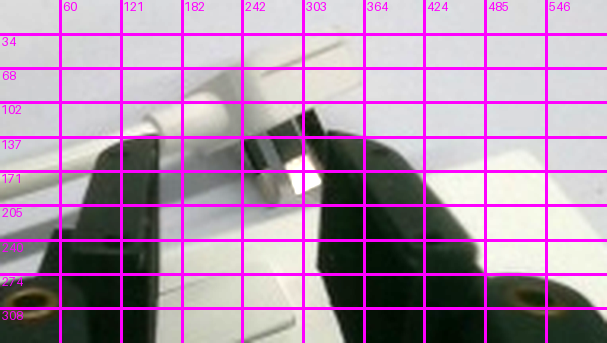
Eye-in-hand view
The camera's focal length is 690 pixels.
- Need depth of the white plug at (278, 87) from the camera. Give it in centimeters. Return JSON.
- {"result_cm": 15.4}
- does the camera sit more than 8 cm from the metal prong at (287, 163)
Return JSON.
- {"result": true}
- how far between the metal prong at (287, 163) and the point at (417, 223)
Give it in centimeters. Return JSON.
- {"result_cm": 8.5}
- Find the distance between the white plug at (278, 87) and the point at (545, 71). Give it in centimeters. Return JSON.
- {"result_cm": 11.9}
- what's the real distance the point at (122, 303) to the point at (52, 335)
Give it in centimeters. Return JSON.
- {"result_cm": 1.2}
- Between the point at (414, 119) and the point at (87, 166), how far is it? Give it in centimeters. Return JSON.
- {"result_cm": 10.6}
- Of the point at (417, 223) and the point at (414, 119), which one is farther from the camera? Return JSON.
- {"result": "point at (414, 119)"}
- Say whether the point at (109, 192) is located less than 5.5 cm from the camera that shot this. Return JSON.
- {"result": false}
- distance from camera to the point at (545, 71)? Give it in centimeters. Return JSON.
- {"result_cm": 24.0}
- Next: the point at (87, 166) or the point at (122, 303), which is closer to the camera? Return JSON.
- {"result": "point at (122, 303)"}
